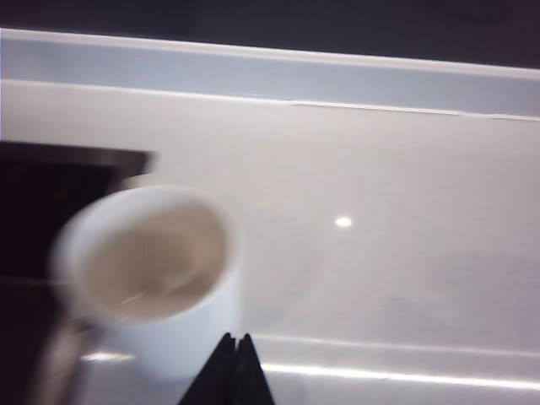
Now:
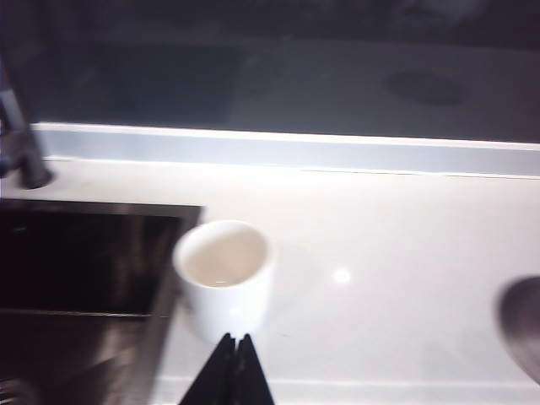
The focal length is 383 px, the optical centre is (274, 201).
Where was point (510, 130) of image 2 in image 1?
out of view
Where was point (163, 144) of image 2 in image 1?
[96, 59]
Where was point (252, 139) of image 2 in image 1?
[225, 56]
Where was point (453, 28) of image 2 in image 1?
out of view
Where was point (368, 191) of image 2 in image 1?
[384, 136]
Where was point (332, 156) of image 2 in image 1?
[338, 85]
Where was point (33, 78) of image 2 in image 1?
out of view
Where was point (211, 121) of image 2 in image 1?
[165, 27]
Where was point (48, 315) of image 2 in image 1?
out of view
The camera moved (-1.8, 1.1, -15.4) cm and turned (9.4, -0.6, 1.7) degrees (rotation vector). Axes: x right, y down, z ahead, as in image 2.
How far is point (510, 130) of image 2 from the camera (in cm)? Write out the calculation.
In image 1: out of view, so can't triangulate
Estimated depth: about 60.3 cm
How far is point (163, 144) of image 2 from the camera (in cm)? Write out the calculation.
In image 1: (96, 59)
Lens distortion: small
With the camera's turn undone = (96, 59) rotated by (-9.4, 0.6, -1.7) degrees = (106, 132)
Shift in x = 106 - 163 = -57 px
Pixels from centre = 106 - 274 = -168 px
Depth = (focal length * move right - pixels from centre * move ahead) / shift = (383 * (-1.8) - (-168) * (-15.4)) / (-57) = (-689.4 - 2587.2) / (-57) = -3276.6 / (-57) = 57.5 cm
